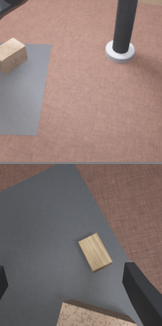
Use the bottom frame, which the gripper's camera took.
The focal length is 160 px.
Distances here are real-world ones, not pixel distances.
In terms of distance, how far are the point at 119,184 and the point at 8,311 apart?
0.281 meters

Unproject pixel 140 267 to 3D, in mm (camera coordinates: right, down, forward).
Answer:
(90, 34, 238)

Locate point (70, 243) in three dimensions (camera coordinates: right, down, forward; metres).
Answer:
(-0.018, -0.003, 0.261)

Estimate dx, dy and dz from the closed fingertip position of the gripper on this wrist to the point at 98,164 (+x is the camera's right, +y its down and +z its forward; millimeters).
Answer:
(46, -179, 161)

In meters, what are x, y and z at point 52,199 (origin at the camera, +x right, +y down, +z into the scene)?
(-0.052, -0.084, 0.288)

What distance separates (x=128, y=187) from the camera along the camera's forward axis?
27.6 centimetres

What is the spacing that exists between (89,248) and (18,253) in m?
0.128

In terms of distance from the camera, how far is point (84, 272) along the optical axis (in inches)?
9.65

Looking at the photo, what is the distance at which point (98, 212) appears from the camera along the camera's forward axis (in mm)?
269

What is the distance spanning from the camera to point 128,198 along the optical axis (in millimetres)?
270

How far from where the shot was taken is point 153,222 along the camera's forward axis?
0.254m

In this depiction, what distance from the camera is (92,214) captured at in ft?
0.885

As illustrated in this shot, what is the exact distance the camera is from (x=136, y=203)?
0.266 m

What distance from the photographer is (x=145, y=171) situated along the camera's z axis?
28.0 centimetres

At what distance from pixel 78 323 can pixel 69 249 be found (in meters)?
0.117

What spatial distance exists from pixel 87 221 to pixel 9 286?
0.168m

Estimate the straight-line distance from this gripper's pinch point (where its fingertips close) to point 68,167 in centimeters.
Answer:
24.2

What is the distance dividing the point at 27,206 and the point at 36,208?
0.059ft

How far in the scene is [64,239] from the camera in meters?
0.264

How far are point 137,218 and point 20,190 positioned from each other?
0.224m
